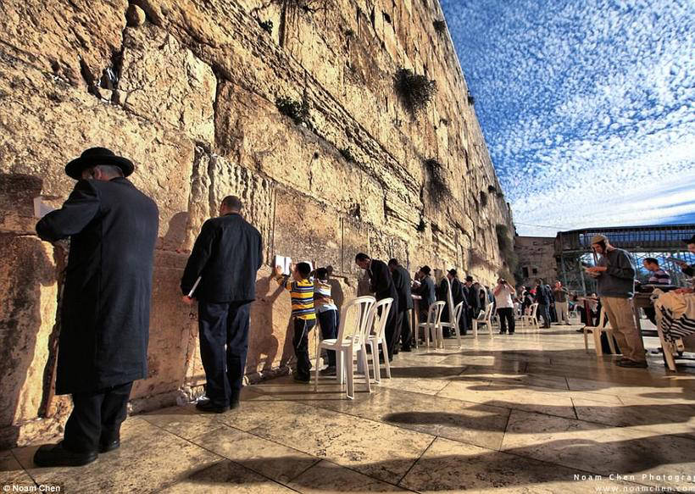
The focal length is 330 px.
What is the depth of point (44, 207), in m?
1.821
